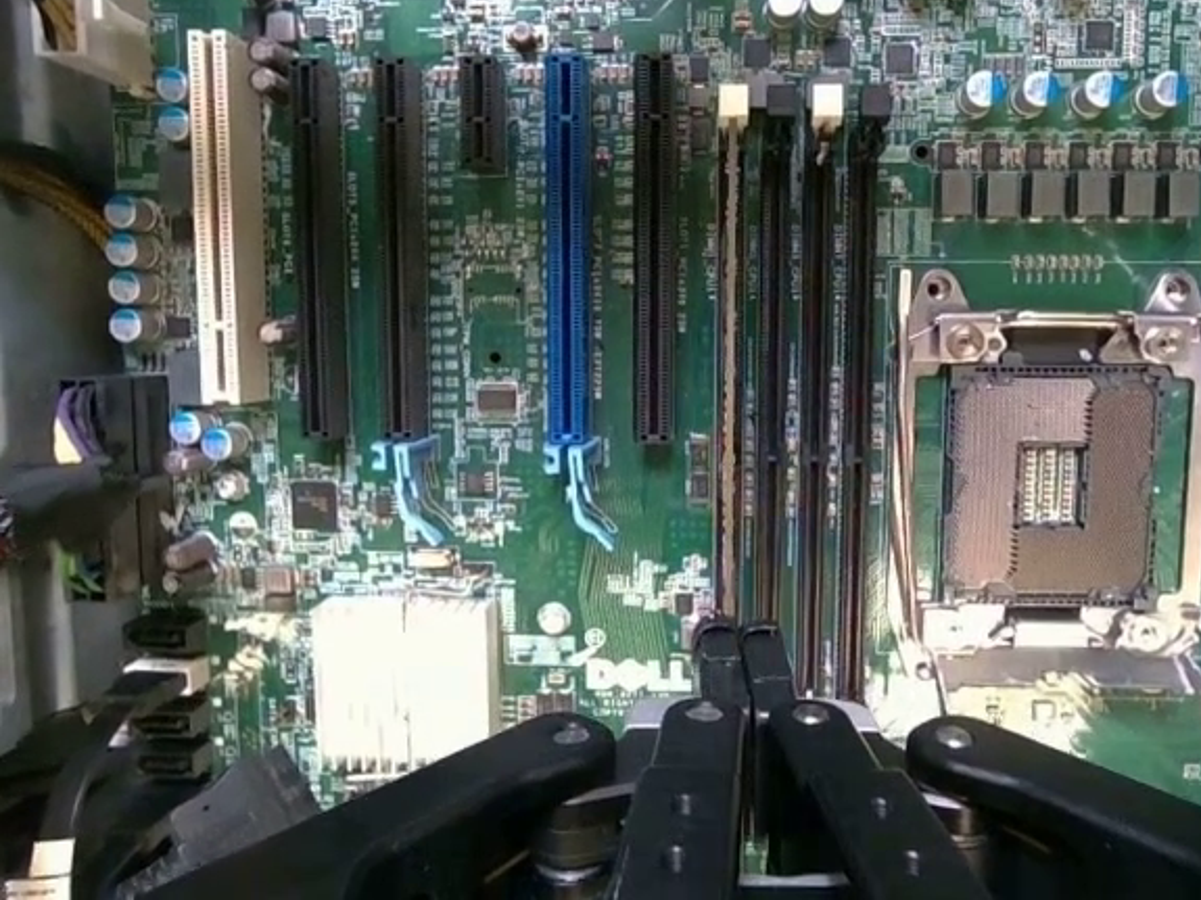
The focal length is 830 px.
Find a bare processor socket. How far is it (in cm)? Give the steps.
Position in the image: (1053, 479)
Edge pixels: (1046, 603), (1054, 367)
Size in pixels = sqrt((1054 - 1046)^2 + (603 - 367)^2) = 236 px
Physical size ≈ 5.7 cm
Distance = focal length * physical size / size in pixels = 830 * 5.7 / 236 = 20.0 cm
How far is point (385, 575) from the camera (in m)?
0.209
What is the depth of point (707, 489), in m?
0.202
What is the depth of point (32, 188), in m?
0.183
